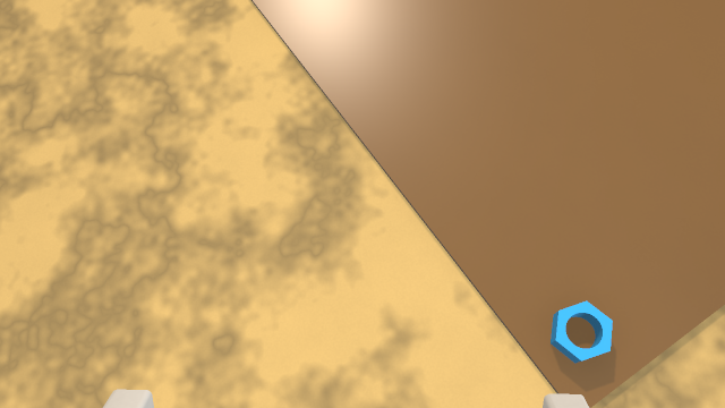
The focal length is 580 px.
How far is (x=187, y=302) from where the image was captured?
0.204 metres

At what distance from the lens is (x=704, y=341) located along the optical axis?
0.182 m

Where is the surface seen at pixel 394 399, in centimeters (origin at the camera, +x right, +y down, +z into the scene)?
(1.0, 6.3, 18.6)

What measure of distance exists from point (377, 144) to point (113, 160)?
10.4cm

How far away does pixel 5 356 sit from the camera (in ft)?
0.671

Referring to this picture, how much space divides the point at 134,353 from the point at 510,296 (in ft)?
0.426

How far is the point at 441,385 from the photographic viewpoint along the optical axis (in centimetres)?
18.6

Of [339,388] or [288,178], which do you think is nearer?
[339,388]

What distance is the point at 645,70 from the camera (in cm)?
21.4

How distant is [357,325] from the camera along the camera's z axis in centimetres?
19.5

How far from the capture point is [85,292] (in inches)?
8.25

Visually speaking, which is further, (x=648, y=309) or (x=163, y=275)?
(x=163, y=275)

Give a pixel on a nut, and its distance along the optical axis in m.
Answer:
[597, 323], 0.179 m

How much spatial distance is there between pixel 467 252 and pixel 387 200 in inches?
1.35

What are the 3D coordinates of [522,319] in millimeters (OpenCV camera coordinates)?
(52, 37, 188)

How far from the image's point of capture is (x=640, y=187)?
199 mm

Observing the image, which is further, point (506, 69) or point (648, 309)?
point (506, 69)

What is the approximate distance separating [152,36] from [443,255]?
0.506 feet
